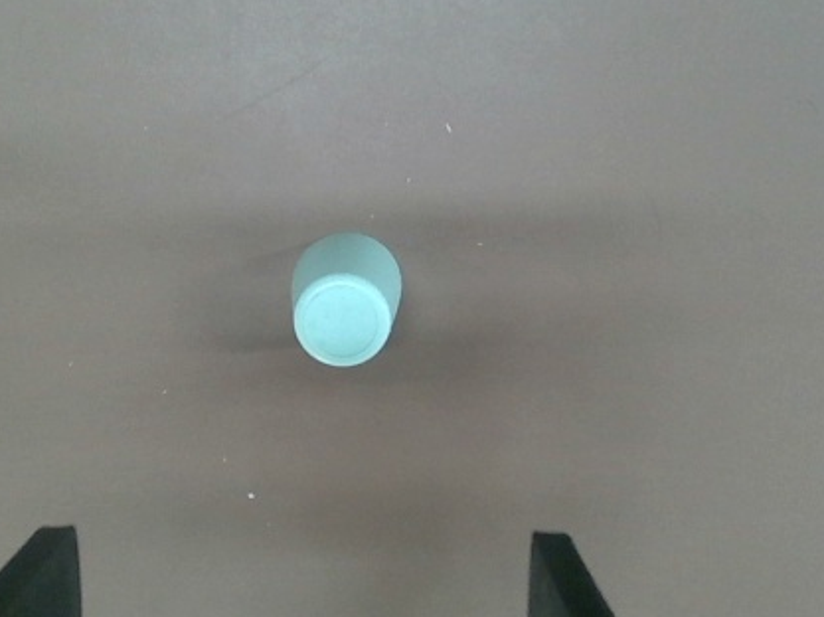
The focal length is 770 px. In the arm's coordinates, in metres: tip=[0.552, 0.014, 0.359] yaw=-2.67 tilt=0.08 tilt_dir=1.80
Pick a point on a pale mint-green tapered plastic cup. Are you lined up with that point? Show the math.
Pale mint-green tapered plastic cup: pixel (346, 279)
Going straight down, the gripper lands at: (348, 281)
Offset right in the picture ≈ -0.002 m
Offset up in the picture ≈ 0.001 m
Picture right, in the arm's axes = (cos(yaw), sin(yaw)) = (cos(-2.67), sin(-2.67)) = (-0.891, -0.454)
Picture up, in the arm's axes = (-sin(yaw), cos(yaw)) = (0.454, -0.891)
Move = offset right × picture right + offset up × picture up = -0.002 × (-0.891, -0.454) + 0.001 × (0.454, -0.891) = (0.002, 0.000) m
Goal = tip + move = (0.552, 0.014) + (0.002, 0.000) = (0.554, 0.014) m
Length of the move = √(0.002² + 0.000²) = 0.002 m
Lined up (within 0.02 m)? 0.002 < 0.02, so yes
